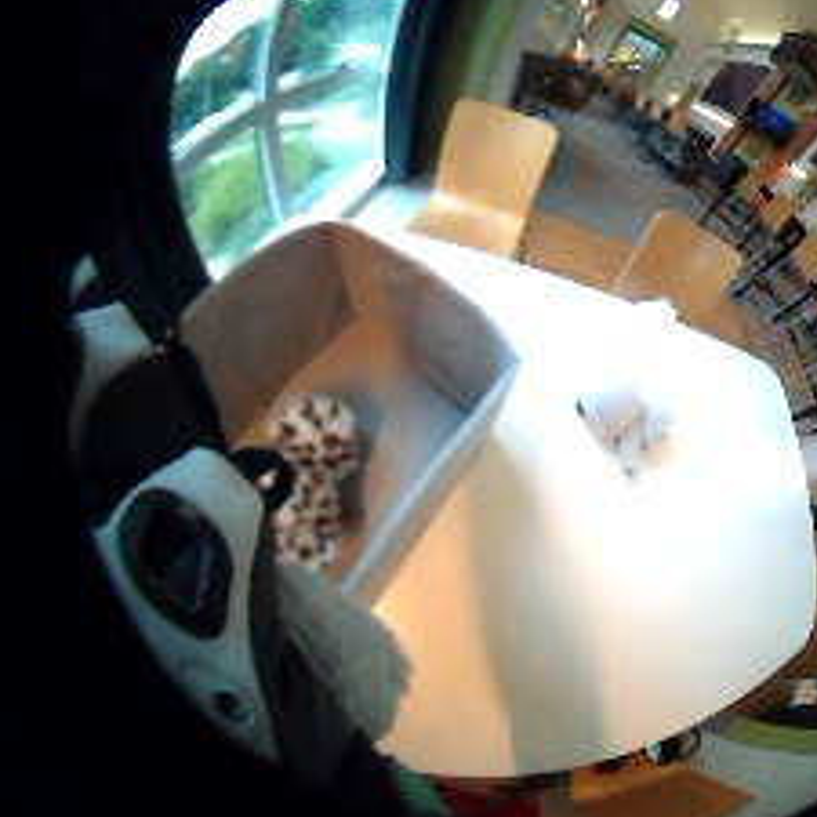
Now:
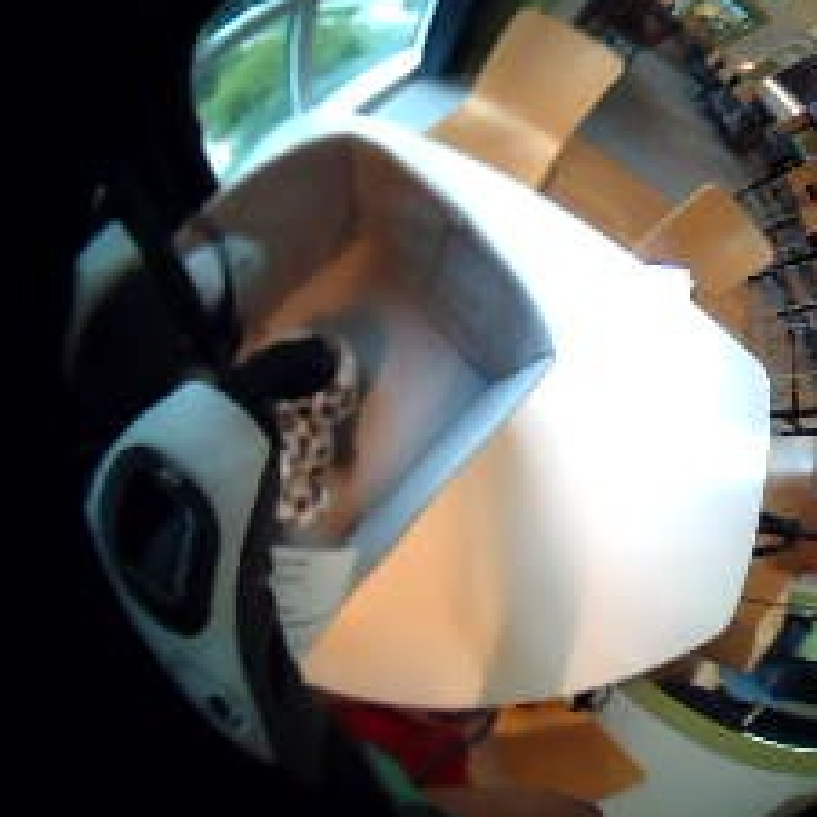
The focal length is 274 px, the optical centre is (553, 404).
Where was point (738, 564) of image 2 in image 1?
[806, 571]
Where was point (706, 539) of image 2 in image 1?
[759, 551]
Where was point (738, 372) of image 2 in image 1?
[743, 374]
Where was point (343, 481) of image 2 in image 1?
[349, 536]
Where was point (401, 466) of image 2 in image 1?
[407, 519]
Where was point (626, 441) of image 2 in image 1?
[640, 465]
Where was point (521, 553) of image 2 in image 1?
[548, 602]
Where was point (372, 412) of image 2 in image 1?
[375, 471]
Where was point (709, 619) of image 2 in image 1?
[787, 636]
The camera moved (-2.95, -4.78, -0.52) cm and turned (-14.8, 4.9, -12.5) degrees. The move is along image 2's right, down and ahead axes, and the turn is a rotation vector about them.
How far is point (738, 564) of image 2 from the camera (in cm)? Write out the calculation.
Same point in image 1: (806, 571)
Lens distortion: too large to triangulate
Estimated depth ≈ 53.6 cm
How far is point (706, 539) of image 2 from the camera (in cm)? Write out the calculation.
Same point in image 1: (759, 551)
Lens distortion: too large to triangulate
Estimated depth ≈ 47.9 cm
